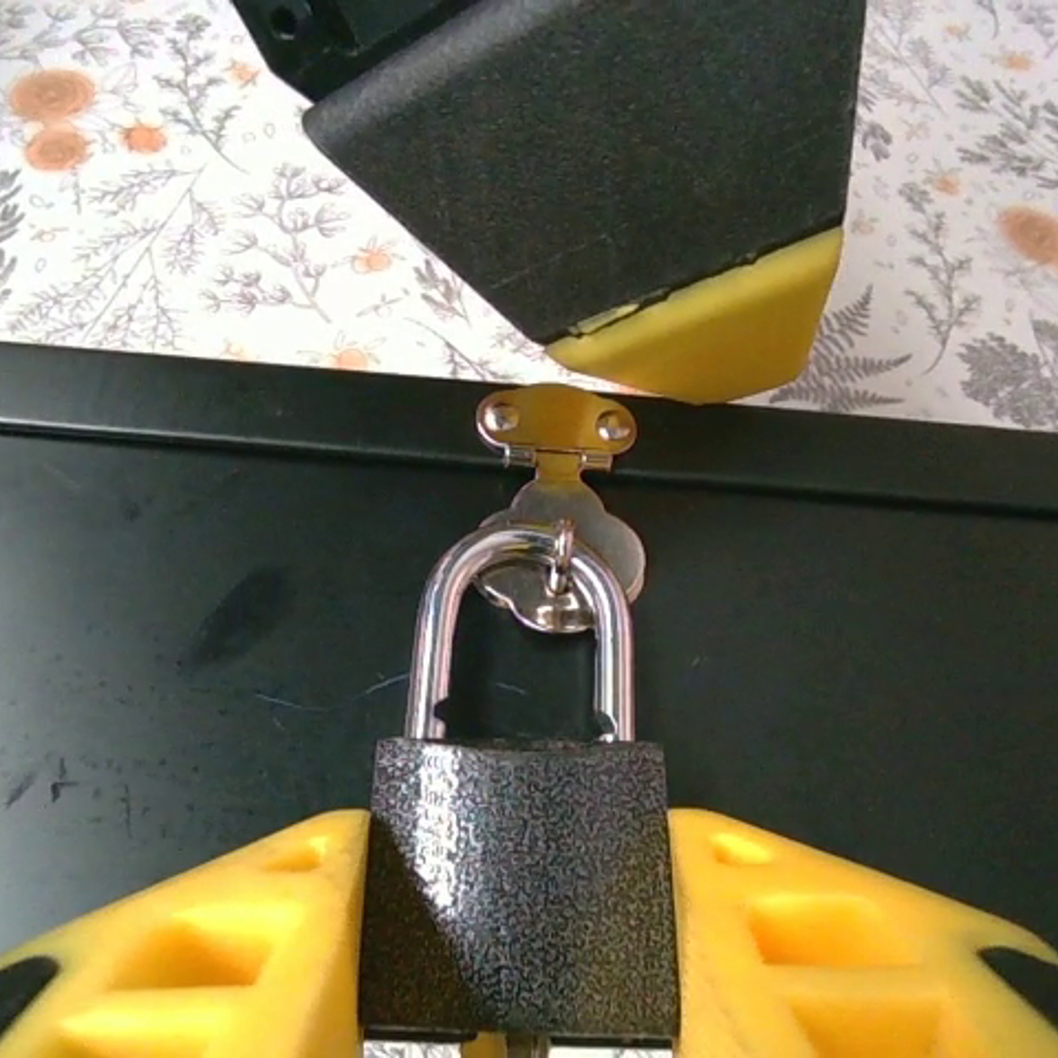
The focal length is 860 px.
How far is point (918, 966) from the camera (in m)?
0.065
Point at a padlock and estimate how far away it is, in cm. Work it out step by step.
Location: (519, 876)
Opposite edges: (373, 785), (664, 785)
Size in pixels = 664 - 373 = 291 px
Physical size ≈ 3.0 cm
Distance = focal length * physical size / size in pixels = 860 * 3.0 / 291 = 8.9 cm
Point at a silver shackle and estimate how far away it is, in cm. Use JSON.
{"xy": [488, 549], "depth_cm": 11.0}
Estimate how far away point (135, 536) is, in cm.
12.0
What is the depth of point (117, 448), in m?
0.126
